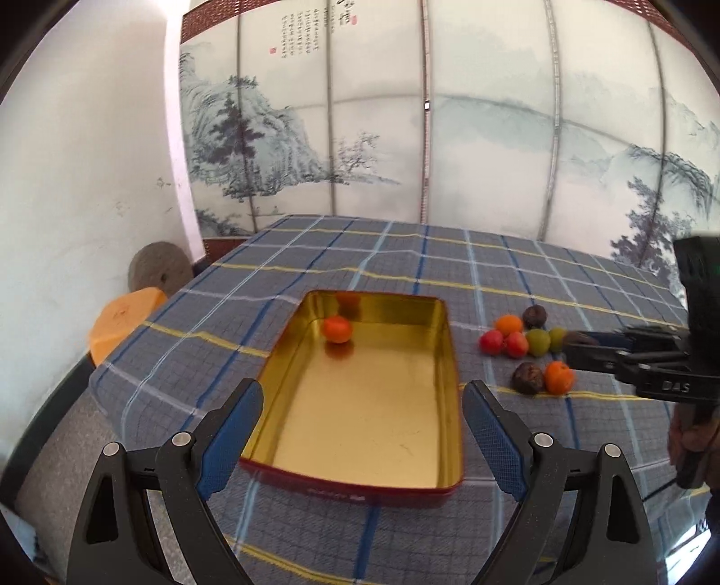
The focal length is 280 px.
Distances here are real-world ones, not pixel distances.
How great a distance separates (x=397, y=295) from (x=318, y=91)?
1180 mm

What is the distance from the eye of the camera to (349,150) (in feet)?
3.553

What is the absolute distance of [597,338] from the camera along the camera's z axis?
0.170m

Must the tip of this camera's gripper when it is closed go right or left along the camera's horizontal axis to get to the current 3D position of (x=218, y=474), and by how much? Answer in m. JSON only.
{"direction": "left", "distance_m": 0.042}

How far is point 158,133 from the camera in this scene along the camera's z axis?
110.1 cm

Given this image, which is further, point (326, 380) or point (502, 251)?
point (502, 251)

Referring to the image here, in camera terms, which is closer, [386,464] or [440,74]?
[386,464]

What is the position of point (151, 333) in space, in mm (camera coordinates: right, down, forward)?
(-343, 47, 356)

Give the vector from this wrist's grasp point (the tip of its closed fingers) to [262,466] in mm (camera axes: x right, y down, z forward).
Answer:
(-73, 85, 39)

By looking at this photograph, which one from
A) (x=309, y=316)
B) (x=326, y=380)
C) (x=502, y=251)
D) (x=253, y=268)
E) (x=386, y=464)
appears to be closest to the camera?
(x=386, y=464)

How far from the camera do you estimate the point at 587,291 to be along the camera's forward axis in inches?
17.19

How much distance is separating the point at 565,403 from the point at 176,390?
45.8 centimetres

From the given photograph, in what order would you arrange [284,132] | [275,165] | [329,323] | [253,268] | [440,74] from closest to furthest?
[329,323] < [253,268] < [440,74] < [284,132] < [275,165]

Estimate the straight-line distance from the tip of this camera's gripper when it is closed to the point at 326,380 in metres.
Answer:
0.173

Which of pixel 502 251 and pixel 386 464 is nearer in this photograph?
pixel 386 464

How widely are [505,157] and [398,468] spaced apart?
1.022m

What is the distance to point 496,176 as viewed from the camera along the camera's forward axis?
0.851 meters

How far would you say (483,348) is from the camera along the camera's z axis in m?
0.313

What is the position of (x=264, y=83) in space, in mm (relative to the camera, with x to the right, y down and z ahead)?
(-477, -1089, 981)

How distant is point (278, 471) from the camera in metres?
0.166

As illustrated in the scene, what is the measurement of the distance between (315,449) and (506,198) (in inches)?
40.58

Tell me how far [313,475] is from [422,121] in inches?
41.51

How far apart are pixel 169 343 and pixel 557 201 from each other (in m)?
1.225

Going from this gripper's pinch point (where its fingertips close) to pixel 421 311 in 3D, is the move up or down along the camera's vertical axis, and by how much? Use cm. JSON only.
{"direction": "up", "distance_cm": 2.6}

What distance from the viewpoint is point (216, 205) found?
4.772 feet

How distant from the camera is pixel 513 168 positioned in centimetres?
81.1

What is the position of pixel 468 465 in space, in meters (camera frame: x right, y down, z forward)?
(0.096, 0.143, 0.202)
